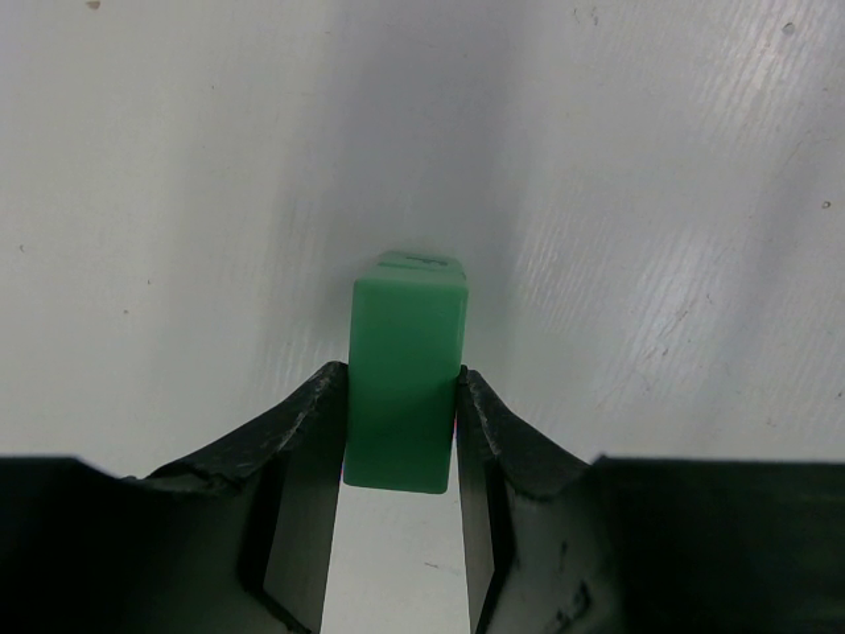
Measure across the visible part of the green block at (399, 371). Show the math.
True size ≈ 2.9 cm
Edges: (349, 367), (457, 377)
Size in pixels = sqrt((457 - 349)^2 + (377 - 367)^2) = 108 px
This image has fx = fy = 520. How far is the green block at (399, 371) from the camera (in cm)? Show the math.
Distance from the camera = focal length * true size / size in pixels = 520 * 2.9 / 108 = 14.0 cm
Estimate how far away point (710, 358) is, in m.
0.21
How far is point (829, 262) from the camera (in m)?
0.20
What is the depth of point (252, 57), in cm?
17.8
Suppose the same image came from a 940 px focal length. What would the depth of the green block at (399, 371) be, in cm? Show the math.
Distance from the camera = focal length * true size / size in pixels = 940 * 2.9 / 108 = 25.2 cm
